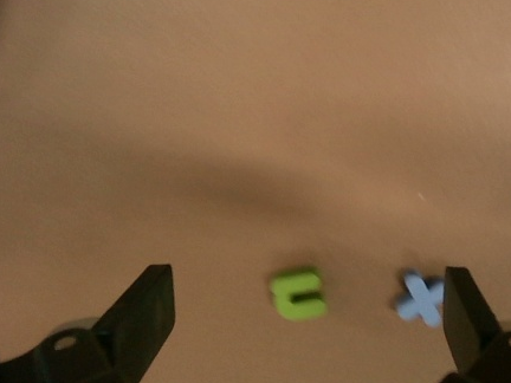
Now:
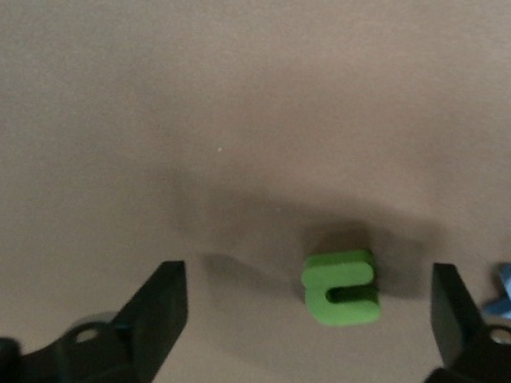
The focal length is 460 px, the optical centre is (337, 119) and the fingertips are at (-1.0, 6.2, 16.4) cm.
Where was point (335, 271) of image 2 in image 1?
[294, 281]
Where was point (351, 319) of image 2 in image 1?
[307, 315]
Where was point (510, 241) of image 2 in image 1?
[408, 253]
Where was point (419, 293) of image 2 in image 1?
[352, 293]
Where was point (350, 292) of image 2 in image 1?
[306, 295]
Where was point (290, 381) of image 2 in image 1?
[265, 363]
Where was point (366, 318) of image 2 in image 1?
[317, 314]
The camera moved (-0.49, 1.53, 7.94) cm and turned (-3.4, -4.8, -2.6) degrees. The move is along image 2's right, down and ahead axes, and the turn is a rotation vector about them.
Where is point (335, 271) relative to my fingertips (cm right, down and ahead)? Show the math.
In image 1: (294, 281)
Lens distortion: small
Corrected for the turn = (294, 281) rotated by (3.4, 4.8, 2.6) degrees = (327, 249)
Shift in y = 249 − 271 = -22 px
Pixels from centre = 249 − 119 = 130 px
Depth = (focal length × move down − pixels from centre × move ahead) ÷ shift = (460 × 1.53 − 130 × 7.94) ÷ (-22) = (703.8 − 1032.2) ÷ (-22) = -328.4 ÷ (-22) = 14.9 cm
Right of the camera = (x − centre x) × depth ÷ focal length = (335 − 337) × 14.9 ÷ 460 = -0.1 cm
Down from the camera = (y − centre y) × depth ÷ focal length = (271 − 119) × 14.9 ÷ 460 = 4.9 cm
From the fingertips = (right, down, depth) − fingertips = (-0.1, 4.9, 14.9) − (-1.0, 6.2, 16.4) = (0.9, -1.3, -1.5) cm
Between the fingers? maybe
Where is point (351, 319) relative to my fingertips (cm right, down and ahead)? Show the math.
In image 1: (307, 315)
Lens distortion: small
Corrected for the turn = (307, 315) rotated by (3.4, 4.8, 2.6) degrees = (338, 282)
Shift in y = 282 − 319 = -37 px
Pixels from centre = 282 − 119 = 163 px
Depth = (focal length × move down − pixels from centre × move ahead) ÷ shift = (460 × 1.53 − 163 × 7.94) ÷ (-37) = (703.8 − 1294.22) ÷ (-37) = -590.42 ÷ (-37) = 16.0 cm
Right of the camera = (x − centre x) × depth ÷ focal length = (351 − 337) × 16.0 ÷ 460 = 0.5 cm
Down from the camera = (y − centre y) × depth ÷ focal length = (319 − 119) × 16.0 ÷ 460 = 7.0 cm
From the fingertips = (right, down, depth) − fingertips = (0.5, 7.0, 16.0) − (-1.0, 6.2, 16.4) = (1.5, 0.8, -0.4) cm
Between the fingers? yes
